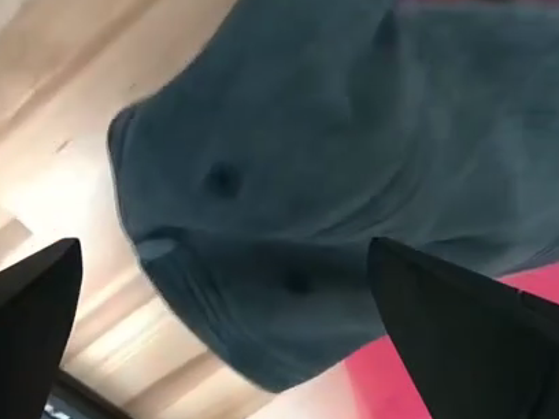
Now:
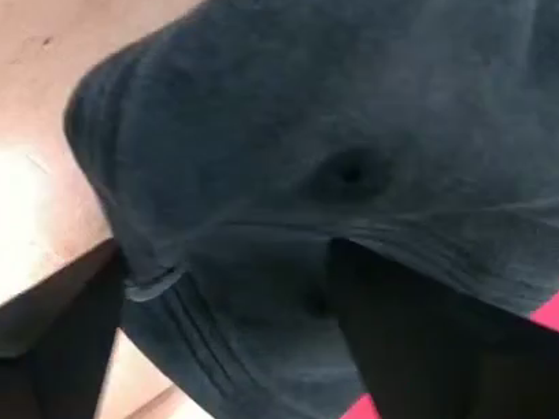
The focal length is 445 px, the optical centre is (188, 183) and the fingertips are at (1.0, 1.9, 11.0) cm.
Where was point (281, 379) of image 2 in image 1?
[268, 338]
